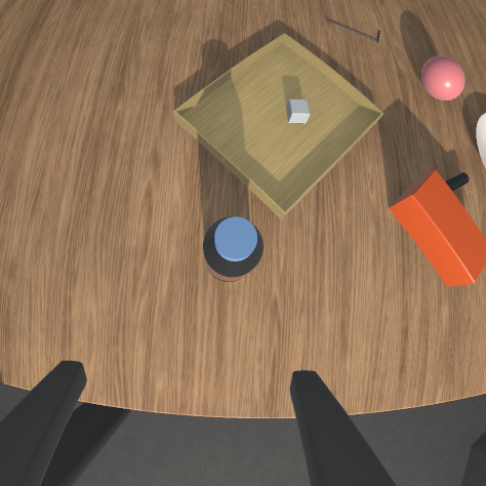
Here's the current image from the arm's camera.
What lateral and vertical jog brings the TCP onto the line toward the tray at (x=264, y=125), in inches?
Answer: Right by 2.2 inches, up by 2.9 inches.
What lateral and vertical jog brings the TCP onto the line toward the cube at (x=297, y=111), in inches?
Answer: Right by 3.7 inches, up by 3.6 inches.
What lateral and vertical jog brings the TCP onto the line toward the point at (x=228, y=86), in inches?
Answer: Right by 0.6 inches, up by 4.8 inches.
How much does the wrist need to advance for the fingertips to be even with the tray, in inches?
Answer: 12.5 inches.
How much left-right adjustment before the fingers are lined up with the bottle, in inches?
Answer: Right by 0.6 inches.
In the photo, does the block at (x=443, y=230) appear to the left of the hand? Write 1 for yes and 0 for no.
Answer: 0
